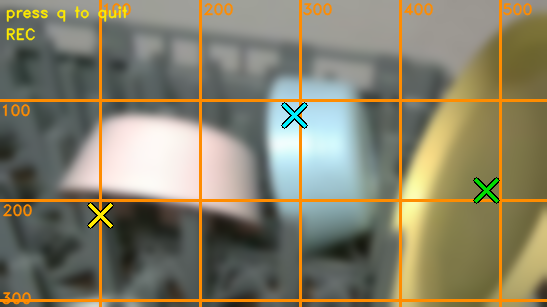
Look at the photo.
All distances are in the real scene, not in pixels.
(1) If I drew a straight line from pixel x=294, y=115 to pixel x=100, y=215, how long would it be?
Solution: 12.0 cm
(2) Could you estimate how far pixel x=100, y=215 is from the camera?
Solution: 26.5 cm
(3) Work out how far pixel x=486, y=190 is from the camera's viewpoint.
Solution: 26.5 cm
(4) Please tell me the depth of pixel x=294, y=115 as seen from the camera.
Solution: 27.4 cm
